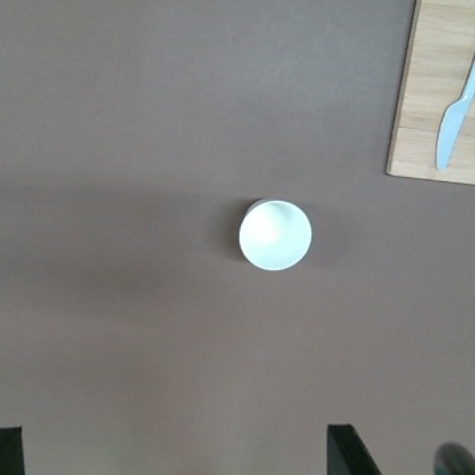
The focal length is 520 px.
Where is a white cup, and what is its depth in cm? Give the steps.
Location: (276, 232)
Edge pixels: (240, 234), (310, 234)
Apparent size = 310 - 240 = 70 px
Actual size ~ 7.8 cm
Depth = focal length * actual size / apparent size = 520 * 7.8 / 70 = 57.9 cm
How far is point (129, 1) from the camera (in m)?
0.571
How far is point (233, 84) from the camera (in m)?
0.590
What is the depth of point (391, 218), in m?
0.624
